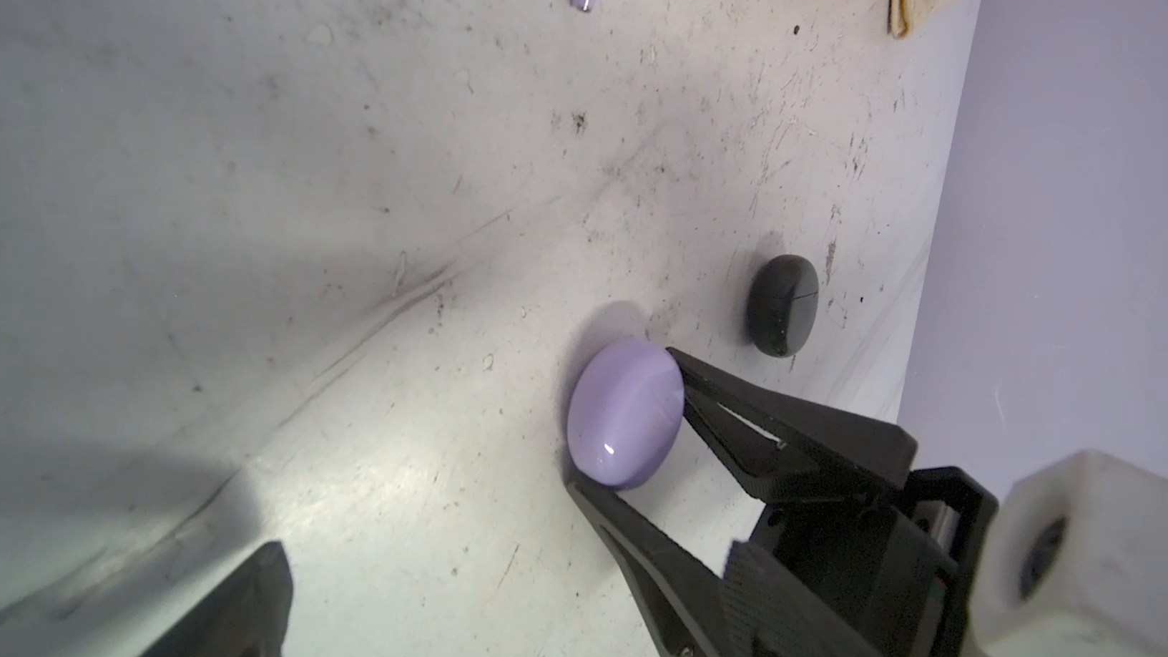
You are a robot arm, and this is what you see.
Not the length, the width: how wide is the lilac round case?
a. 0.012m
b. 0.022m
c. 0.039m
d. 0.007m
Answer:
c
